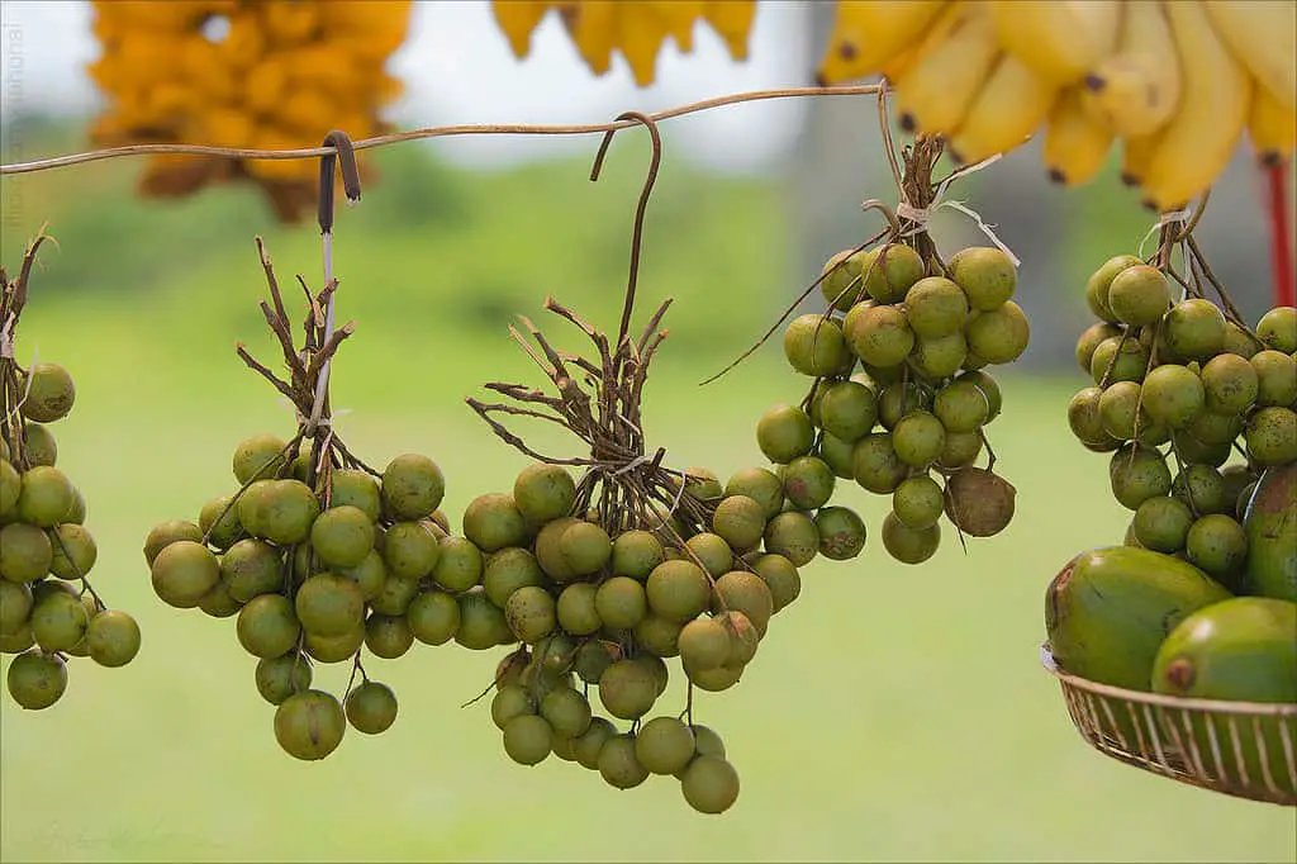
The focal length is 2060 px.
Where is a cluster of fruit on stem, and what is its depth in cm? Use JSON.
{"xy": [628, 578], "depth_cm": 96.5}
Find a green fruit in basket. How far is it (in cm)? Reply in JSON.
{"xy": [1121, 611], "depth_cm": 95.5}
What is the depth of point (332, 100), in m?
1.212
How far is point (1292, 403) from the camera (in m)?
1.003
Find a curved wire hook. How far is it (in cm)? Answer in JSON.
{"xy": [640, 208], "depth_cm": 97.2}
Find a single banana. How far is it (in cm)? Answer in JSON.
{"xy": [1003, 112], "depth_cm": 87.6}
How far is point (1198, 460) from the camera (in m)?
1.032
